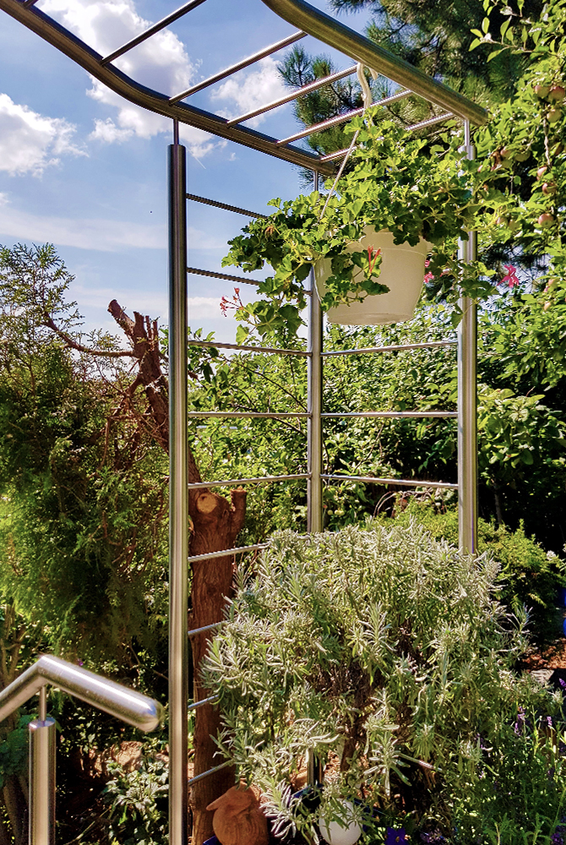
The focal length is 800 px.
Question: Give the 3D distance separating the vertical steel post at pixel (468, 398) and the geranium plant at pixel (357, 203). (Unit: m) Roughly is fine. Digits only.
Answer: 0.7

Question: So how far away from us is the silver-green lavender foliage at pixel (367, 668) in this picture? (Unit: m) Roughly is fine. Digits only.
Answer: 1.8

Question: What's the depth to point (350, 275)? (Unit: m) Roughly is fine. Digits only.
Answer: 1.9

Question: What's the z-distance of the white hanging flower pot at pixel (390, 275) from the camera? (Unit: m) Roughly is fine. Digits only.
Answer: 2.0

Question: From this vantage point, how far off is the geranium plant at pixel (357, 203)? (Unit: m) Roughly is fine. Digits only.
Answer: 1.9

